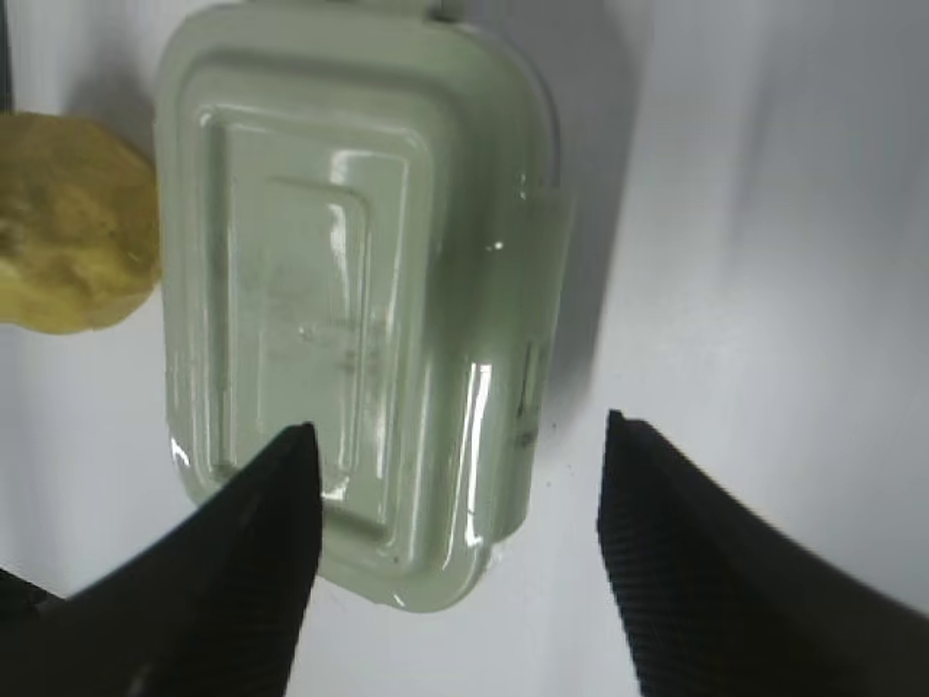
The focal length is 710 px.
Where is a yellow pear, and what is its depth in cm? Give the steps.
Position in the image: (79, 195)
Edge pixels: (79, 119), (79, 330)
Apparent size = 330 - 119 = 211 px
Actual size ≈ 7.0 cm
Distance from the camera = focal length * actual size / apparent size = 710 * 7.0 / 211 = 23.6 cm
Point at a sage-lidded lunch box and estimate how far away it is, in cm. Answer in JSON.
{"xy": [366, 209], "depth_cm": 15.6}
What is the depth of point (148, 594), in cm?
7.1
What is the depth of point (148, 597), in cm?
7.0
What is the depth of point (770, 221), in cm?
17.7
